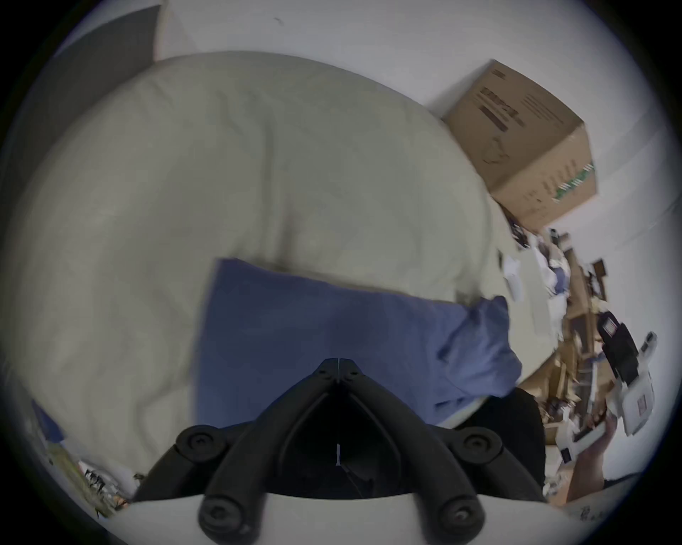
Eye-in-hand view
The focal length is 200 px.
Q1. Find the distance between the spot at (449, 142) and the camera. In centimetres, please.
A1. about 57.7 centimetres

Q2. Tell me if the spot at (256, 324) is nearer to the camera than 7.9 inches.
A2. yes

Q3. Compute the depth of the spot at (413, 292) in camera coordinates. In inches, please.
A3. about 9.0 inches

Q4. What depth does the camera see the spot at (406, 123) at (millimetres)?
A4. about 457 millimetres

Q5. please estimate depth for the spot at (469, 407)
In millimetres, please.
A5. about 223 millimetres

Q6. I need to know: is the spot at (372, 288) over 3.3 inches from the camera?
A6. yes

